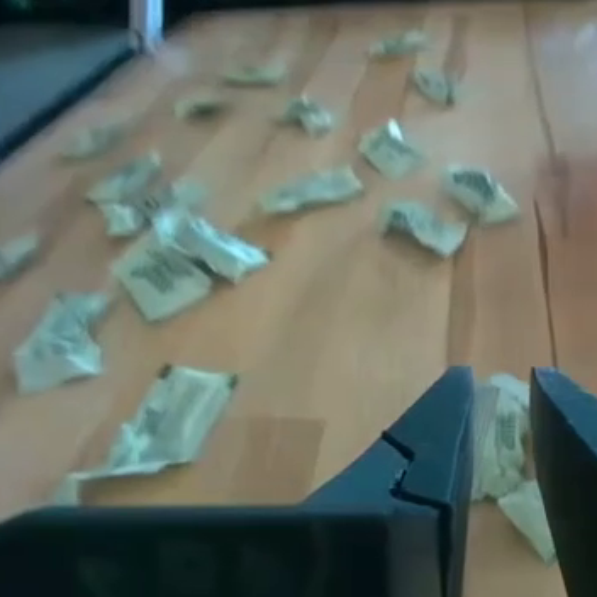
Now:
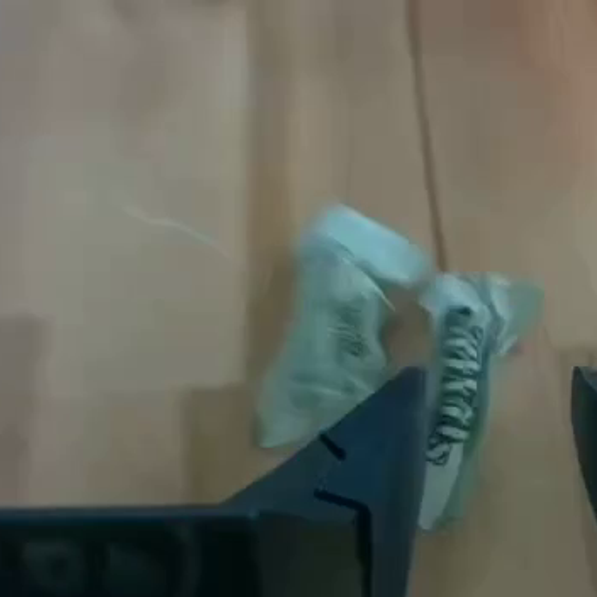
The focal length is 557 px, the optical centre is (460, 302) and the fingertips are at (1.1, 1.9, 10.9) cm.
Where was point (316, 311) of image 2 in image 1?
[489, 419]
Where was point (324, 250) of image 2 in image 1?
[493, 388]
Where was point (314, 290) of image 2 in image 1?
[486, 409]
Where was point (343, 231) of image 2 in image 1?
[503, 382]
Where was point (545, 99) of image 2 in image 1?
out of view
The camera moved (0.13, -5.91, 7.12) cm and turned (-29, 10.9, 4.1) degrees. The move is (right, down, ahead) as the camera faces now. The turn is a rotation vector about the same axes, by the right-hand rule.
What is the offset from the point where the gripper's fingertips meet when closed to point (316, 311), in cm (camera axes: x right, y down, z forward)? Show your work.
In image 1: (489, 419)
Lens distortion: small
Without the rotation = (489, 419) rotated by (29, -10.9, -4.1) degrees = (378, 131)
Disparity in y = 131 - 311 = -180 px
Pixels from centre = 131 - 302 = -171 px
Depth = (focal length · move down - pixels from centre · move ahead) / disparity = (557 · (-5.91) - (-171) · 7.12) / (-180) = (-3291.87 - (-1217.52)) / (-180) = -2074.35 / (-180) = 11.5 cm
Right of the camera = (x - centre x) · depth / focal length = (316 - 460) · 11.5 / 557 = -3.0 cm
Down from the camera = (y - centre y) · depth / focal length = (311 - 302) · 11.5 / 557 = 0.2 cm
Offset = (right, down, depth) - fingertips = (-3.0, 0.2, 11.5) - (1.1, 1.9, 10.9) = (-4.1, -1.7, 0.6) cm
Between the fingers? maybe
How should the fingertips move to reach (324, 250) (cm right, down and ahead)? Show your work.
In image 1: (493, 388)
Lens distortion: small
Without the rotation = (493, 388) rotated by (29, -10.9, -4.1) degrees = (379, 97)
Disparity in y = 97 - 250 = -153 px
Pixels from centre = 97 - 302 = -205 px
Depth = (focal length · move down - pixels from centre · move ahead) / disparity = (557 · (-5.91) - (-205) · 7.12) / (-153) = (-3291.87 - (-1459.6)) / (-153) = -1832.27 / (-153) = 12.0 cm
Right of the camera = (x - centre x) · depth / focal length = (324 - 460) · 12.0 / 557 = -2.9 cm
Down from the camera = (y - centre y) · depth / focal length = (250 - 302) · 12.0 / 557 = -1.1 cm
Offset = (right, down, depth) - fingertips = (-2.9, -1.1, 12.0) - (1.1, 1.9, 10.9) = (-4.0, -3.0, 1.1) cm
Between the fingers? no
